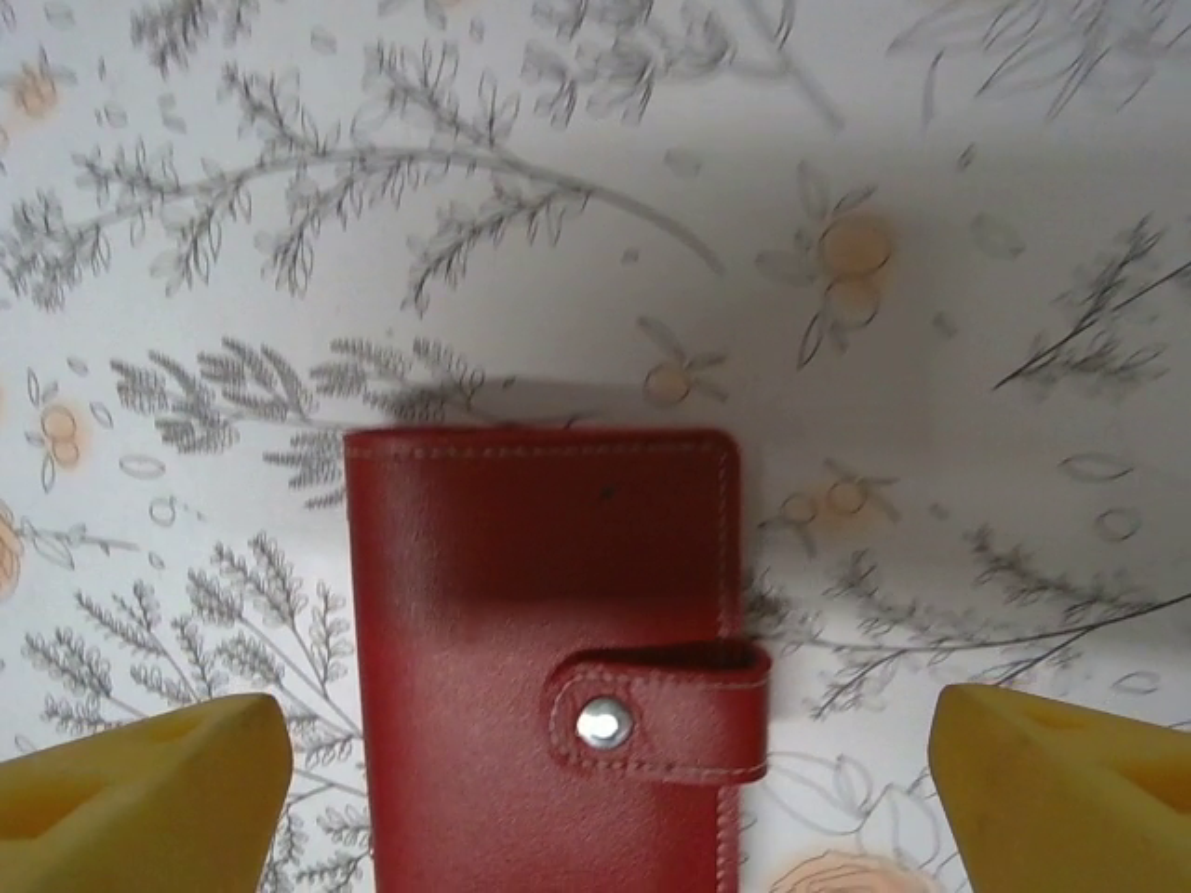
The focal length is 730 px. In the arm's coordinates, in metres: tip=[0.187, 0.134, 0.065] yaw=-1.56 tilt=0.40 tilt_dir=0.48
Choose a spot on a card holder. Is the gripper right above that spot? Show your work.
Card holder: pixel (540, 614)
Where the gripper would land: (648, 622)
Gap right in the image ≈ -0.020 m
Gap up in the image ≈ 0.001 m
Image right, in the arm's axes = (cos(yaw), sin(yaw)) = (cos(-1.56), sin(-1.56)) = (0.011, -1.000)
Image up, in the arm's axes = (-sin(yaw), cos(yaw)) = (1.000, 0.011)
Move = gap right × image right + gap up × image up = -0.020 × (0.011, -1.000) + 0.001 × (1.000, 0.011) = (0.001, 0.020) m
Goal = tip + move = (0.187, 0.134) + (0.001, 0.020) = (0.188, 0.154) m
Distance to move = √(0.001² + 0.020²) = 0.02002 m
Lined up (within 0.02 m)? 0.02002 ≥ 0.02, so no
